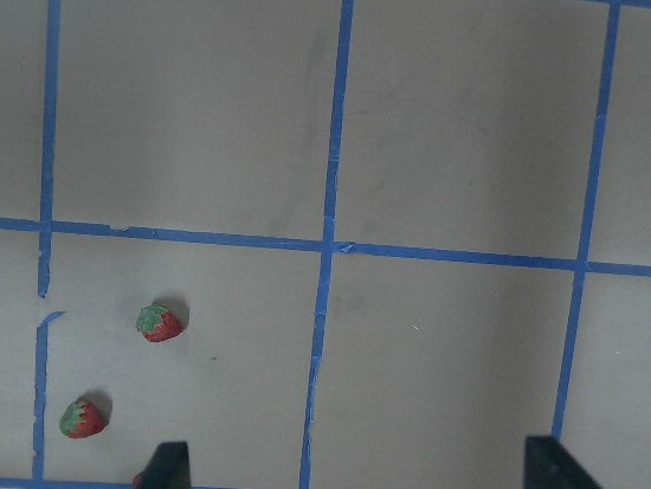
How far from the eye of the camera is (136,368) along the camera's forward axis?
0.487 metres

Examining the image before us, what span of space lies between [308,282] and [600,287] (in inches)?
10.78

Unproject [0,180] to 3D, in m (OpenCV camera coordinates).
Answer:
(-0.276, -0.054, 0.460)

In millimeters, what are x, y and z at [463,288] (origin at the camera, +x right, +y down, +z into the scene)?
(126, 40, 507)

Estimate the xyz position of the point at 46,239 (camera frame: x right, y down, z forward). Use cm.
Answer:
(-24.1, -0.4, 46.8)

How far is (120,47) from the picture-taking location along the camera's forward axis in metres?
0.459

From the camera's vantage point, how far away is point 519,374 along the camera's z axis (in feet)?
1.708

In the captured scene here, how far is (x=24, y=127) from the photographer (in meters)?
0.458

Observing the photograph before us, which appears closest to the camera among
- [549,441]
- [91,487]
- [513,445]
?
[549,441]

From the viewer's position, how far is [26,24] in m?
0.450

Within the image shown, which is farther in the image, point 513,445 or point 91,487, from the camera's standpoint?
point 513,445

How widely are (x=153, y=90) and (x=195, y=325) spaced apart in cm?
20.6

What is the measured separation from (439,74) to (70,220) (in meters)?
0.345

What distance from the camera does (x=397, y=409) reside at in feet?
1.684

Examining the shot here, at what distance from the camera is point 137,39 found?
1.507 feet

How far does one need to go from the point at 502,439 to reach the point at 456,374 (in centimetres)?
8.1

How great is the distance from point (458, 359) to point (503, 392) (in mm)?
56

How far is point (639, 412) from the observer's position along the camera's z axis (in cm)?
53.6

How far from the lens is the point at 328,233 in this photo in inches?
19.33

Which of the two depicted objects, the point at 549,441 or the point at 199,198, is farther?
the point at 199,198

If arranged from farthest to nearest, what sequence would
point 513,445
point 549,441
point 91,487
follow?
1. point 513,445
2. point 91,487
3. point 549,441

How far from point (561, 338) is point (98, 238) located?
0.432 metres
